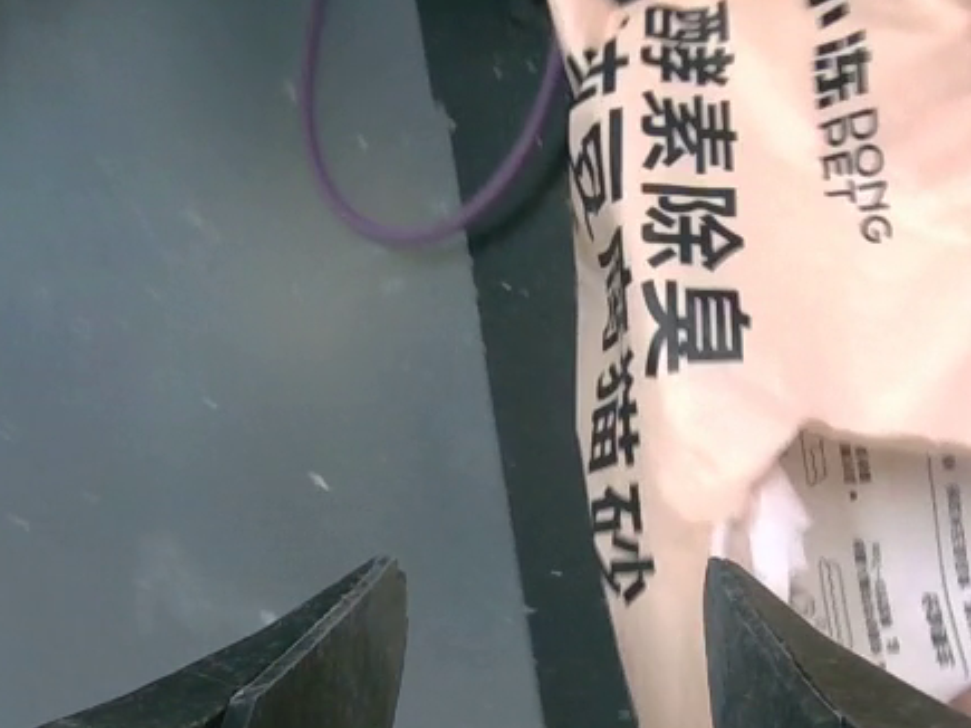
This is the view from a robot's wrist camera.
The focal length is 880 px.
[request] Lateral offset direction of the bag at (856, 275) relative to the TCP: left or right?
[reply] right
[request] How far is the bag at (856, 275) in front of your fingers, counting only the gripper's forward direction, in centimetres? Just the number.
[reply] 8.3
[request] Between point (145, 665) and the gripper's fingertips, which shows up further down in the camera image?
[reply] point (145, 665)
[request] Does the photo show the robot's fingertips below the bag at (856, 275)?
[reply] yes
